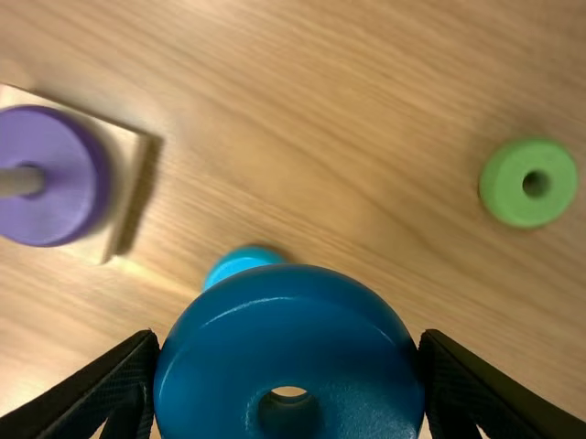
Prompt: From where this photo was taken, how far away is point (504,90), in cm? Leave out the unit.
Response: 21.4

Prompt: Tell me the distance from the viewpoint to point (361,236). (Unit: cm) Leave out the unit.
Response: 23.1

Prompt: closer to camera: point (59,142) or point (140,92)?
Response: point (59,142)

